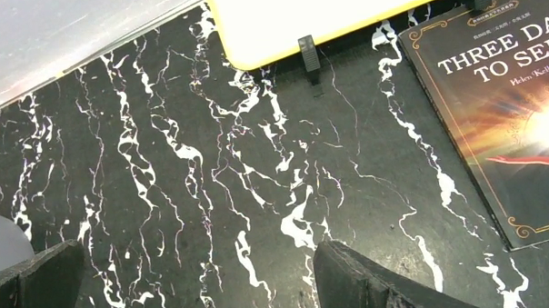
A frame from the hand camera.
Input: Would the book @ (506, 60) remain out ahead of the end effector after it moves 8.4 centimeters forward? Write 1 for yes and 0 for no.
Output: 1
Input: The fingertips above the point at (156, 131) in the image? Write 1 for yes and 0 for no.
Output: 0
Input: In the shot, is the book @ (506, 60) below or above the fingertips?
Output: above
